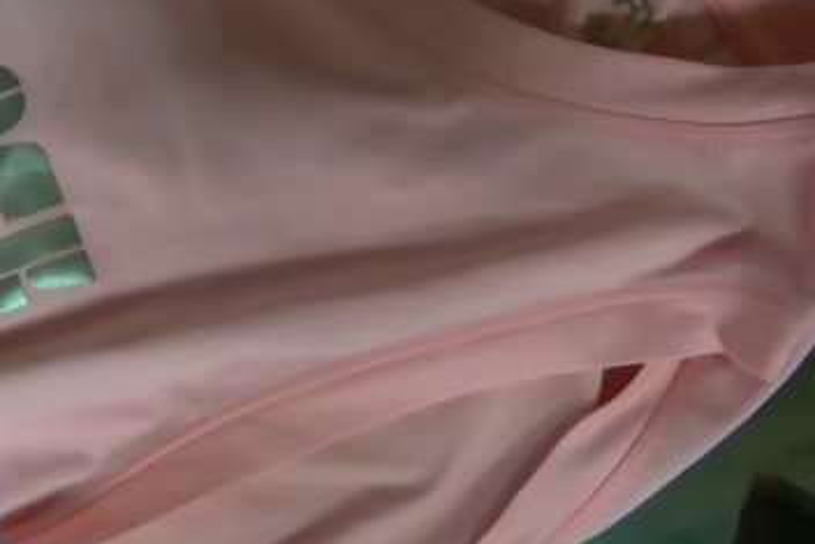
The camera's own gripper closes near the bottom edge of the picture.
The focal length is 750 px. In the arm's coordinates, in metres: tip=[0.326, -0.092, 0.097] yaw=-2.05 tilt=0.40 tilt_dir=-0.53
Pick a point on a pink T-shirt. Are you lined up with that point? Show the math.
Pink T-shirt: at (167, 202)
Where the gripper would land: (358, 378)
Error right in the picture ≈ -0.051 m
Error up in the picture ≈ 0.046 m
Picture right, in the arm's axes = (cos(yaw), sin(yaw)) = (cos(-2.05), sin(-2.05)) = (-0.461, -0.887)
Picture up, in the arm's axes = (-sin(yaw), cos(yaw)) = (0.887, -0.461)
Move = error right × picture right + error up × picture up = -0.051 × (-0.461, -0.887) + 0.046 × (0.887, -0.461) = (0.064, 0.024) m
New position = tip + move = (0.326, -0.092) + (0.064, 0.024) = (0.390, -0.068) m
Distance to move = √(0.064² + 0.024²) = 0.068 m
Lined up (within 0.02 m)? 0.068 ≥ 0.02, so no
